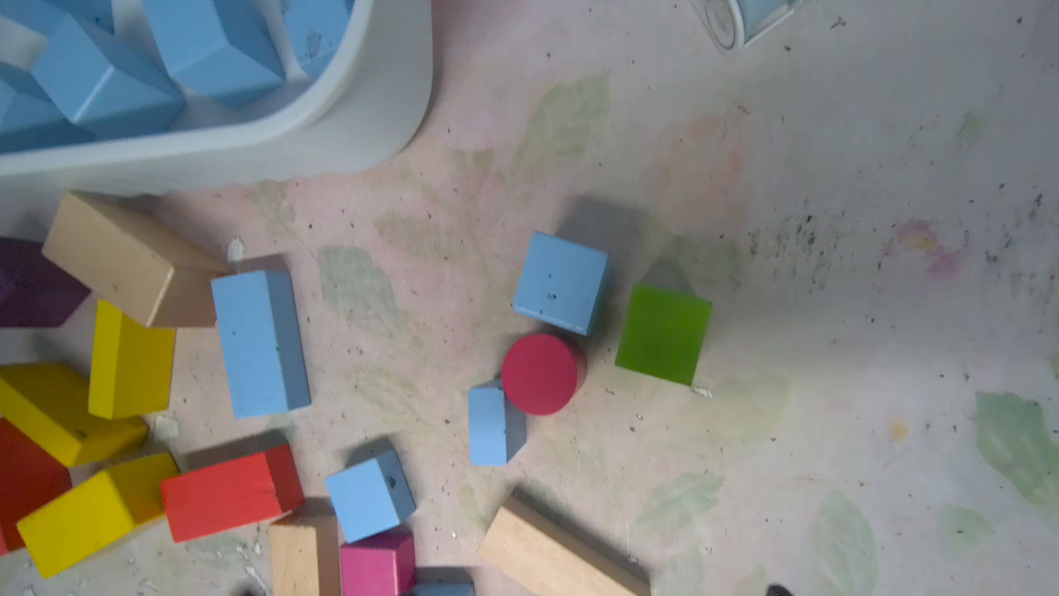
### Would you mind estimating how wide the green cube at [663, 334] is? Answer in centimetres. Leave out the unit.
2.8

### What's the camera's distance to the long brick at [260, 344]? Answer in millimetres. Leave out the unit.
196

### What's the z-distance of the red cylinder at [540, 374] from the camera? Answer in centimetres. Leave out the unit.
16.6

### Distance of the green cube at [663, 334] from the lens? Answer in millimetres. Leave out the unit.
160

